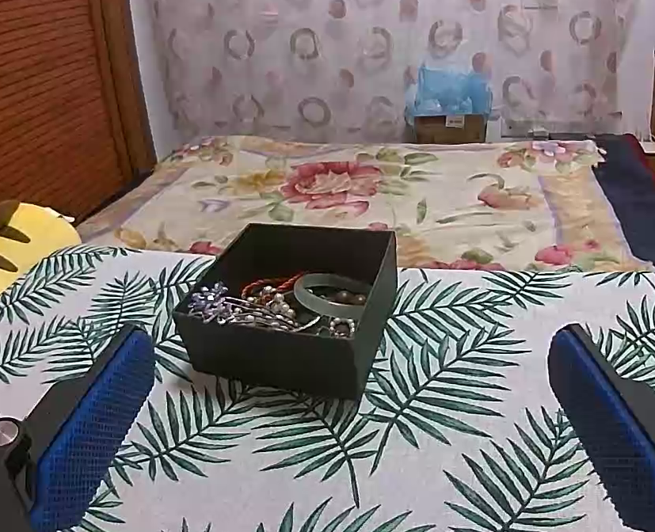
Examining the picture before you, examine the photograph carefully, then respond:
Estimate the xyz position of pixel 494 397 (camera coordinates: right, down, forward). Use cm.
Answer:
(10.6, 8.7, 29.6)

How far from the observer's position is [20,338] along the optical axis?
1.293 feet

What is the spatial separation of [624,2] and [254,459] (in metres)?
2.241

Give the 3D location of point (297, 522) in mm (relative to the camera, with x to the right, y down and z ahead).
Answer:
(-18, 142, 241)

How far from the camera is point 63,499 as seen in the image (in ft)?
0.237

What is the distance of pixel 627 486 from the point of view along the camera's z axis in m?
0.069

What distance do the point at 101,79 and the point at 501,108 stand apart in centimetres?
164.8

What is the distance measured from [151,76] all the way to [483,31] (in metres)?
1.634

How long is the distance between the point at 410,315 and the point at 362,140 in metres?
1.965

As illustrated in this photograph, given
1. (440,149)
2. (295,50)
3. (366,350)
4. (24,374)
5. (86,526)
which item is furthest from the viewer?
(295,50)

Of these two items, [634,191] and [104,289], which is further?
[634,191]

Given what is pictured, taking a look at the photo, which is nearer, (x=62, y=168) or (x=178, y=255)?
(x=178, y=255)

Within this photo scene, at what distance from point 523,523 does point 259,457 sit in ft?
0.513

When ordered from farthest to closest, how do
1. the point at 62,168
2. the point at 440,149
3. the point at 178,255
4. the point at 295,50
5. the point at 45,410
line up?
1. the point at 295,50
2. the point at 440,149
3. the point at 62,168
4. the point at 178,255
5. the point at 45,410

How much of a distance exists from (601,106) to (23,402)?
228.2cm

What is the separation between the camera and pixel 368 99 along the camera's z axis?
6.986 feet

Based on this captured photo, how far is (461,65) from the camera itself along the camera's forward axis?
6.460 ft

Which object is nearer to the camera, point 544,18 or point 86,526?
point 86,526

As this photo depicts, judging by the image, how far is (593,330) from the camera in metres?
0.327

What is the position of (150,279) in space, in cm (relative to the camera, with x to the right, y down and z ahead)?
(-17.3, 1.7, 46.0)

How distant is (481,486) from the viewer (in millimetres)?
244

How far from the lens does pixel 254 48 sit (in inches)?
82.71

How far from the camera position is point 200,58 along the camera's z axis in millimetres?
2177
